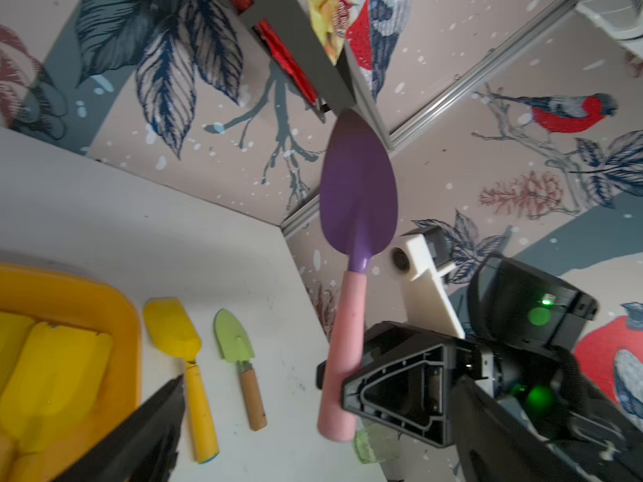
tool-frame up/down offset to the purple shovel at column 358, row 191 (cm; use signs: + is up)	3.2
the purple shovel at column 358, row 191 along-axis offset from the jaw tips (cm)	10.7
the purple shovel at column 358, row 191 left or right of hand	right
